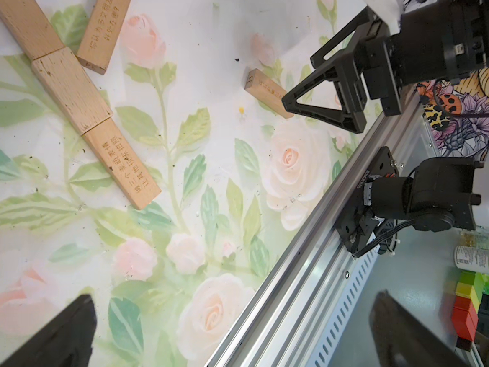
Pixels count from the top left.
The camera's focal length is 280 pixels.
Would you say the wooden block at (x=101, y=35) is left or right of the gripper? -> left
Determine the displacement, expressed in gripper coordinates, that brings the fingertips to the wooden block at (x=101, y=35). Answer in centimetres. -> left by 11.3 centimetres, up by 6.3 centimetres and forward by 19.2 centimetres
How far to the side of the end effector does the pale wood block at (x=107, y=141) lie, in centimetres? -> left by 10.6 centimetres
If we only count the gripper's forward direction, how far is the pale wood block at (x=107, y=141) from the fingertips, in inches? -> 5.9 inches
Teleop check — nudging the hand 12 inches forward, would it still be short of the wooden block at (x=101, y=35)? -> no
